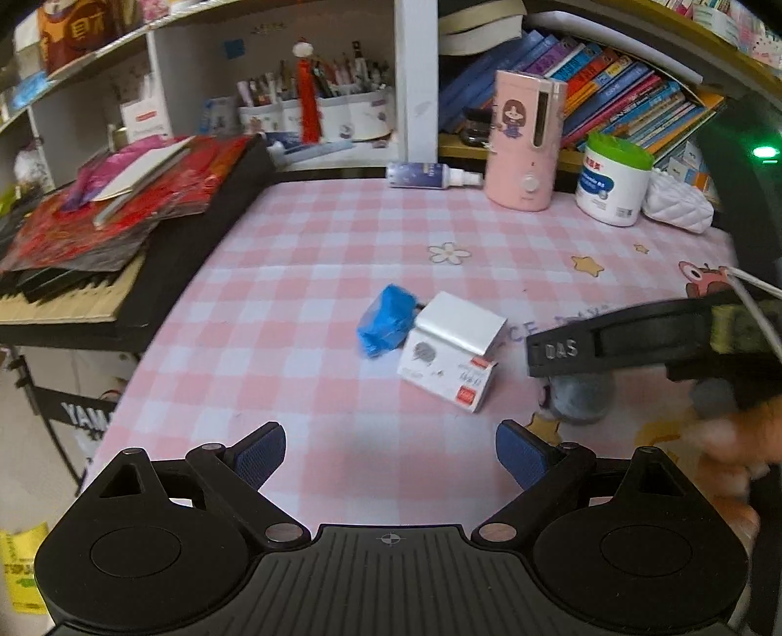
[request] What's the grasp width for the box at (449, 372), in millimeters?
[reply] around 32 mm
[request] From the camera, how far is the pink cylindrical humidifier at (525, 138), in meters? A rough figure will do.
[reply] around 0.34 m
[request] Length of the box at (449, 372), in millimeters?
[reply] around 58 mm
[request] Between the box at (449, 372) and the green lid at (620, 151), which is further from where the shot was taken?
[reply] the green lid
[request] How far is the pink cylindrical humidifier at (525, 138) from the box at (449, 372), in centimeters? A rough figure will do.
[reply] around 29 cm
